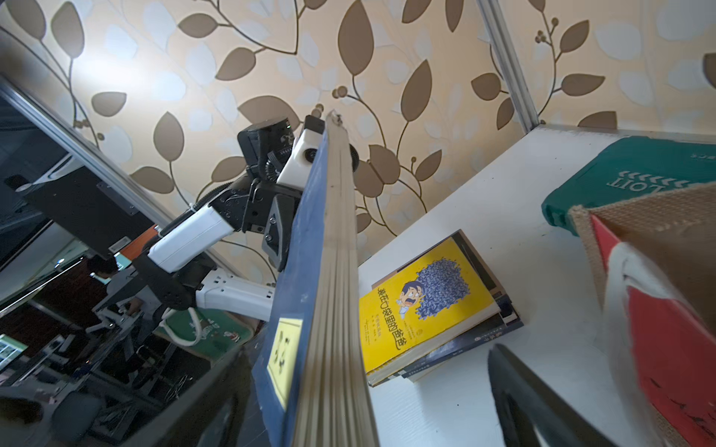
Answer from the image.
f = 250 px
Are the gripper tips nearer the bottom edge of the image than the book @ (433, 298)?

yes

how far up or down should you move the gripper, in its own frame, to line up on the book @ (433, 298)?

down by 189mm

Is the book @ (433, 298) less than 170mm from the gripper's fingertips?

no

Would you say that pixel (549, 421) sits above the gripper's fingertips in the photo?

no

